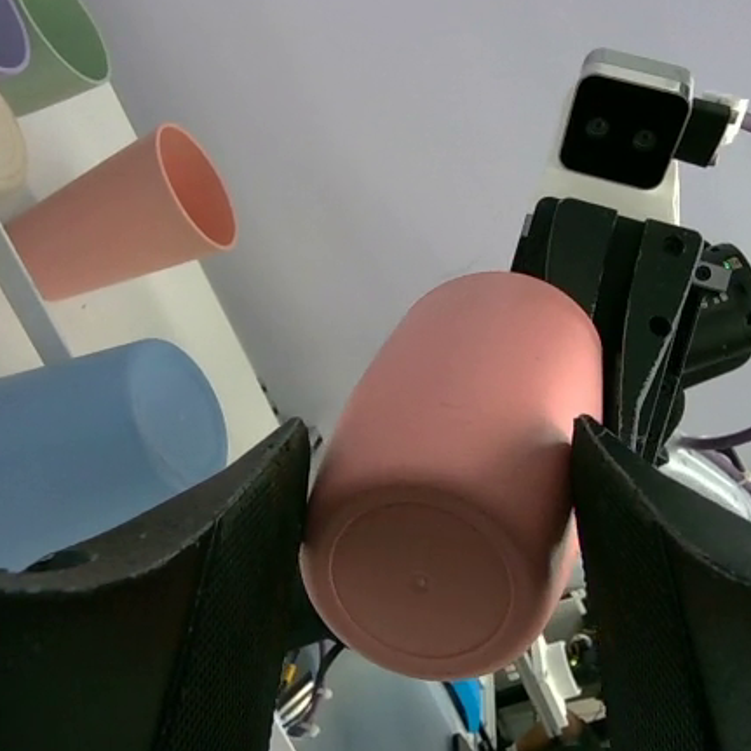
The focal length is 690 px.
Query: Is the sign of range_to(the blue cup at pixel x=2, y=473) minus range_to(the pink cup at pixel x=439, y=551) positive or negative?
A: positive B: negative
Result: A: positive
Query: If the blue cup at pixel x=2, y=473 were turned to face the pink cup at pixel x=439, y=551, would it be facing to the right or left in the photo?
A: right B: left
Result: A: right
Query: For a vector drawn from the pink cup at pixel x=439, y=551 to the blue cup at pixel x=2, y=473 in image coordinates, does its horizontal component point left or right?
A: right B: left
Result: B: left
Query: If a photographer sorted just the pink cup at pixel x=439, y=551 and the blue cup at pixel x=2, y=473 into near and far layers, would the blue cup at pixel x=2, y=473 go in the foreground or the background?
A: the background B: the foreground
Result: A: the background
